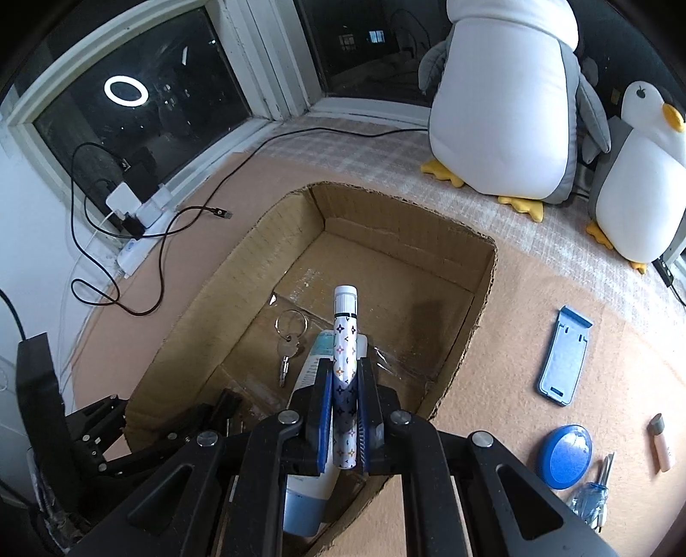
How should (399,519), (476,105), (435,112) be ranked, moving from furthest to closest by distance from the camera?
(435,112) → (476,105) → (399,519)

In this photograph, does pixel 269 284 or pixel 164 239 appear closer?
pixel 269 284

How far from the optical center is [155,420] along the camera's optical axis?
0.526 ft

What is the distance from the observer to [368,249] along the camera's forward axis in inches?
9.02

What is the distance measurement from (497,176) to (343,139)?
24.6 cm

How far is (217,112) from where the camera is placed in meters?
0.378

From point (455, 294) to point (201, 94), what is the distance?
533mm

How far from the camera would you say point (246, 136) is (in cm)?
42.4

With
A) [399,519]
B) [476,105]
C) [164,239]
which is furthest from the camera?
[164,239]

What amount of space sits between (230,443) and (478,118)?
282 millimetres

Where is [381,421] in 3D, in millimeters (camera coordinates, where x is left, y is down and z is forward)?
(-11, 37, 72)

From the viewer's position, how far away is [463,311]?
183mm

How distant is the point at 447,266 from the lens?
0.616 ft

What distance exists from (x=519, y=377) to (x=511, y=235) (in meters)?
0.137

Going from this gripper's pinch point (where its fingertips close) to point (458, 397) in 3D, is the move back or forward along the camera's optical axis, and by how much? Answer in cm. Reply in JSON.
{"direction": "forward", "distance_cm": 3.2}

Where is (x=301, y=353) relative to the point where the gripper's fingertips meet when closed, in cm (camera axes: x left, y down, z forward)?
(3.4, 0.6, 6.7)

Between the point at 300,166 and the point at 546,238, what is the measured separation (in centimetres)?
31.9

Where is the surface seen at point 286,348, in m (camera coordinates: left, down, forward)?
(0.046, 0.040, 0.201)

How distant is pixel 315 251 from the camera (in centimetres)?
23.9

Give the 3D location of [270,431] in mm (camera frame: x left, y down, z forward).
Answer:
(22, 39, 68)

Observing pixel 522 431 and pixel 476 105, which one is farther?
pixel 476 105

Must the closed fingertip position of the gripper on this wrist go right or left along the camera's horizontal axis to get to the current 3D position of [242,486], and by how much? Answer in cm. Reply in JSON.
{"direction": "left", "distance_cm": 2.5}

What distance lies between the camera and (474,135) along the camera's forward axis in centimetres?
19.2

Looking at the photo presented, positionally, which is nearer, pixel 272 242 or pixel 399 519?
pixel 399 519

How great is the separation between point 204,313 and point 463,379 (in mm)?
195

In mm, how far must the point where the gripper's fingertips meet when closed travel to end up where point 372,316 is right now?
73

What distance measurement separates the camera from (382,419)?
7.3cm
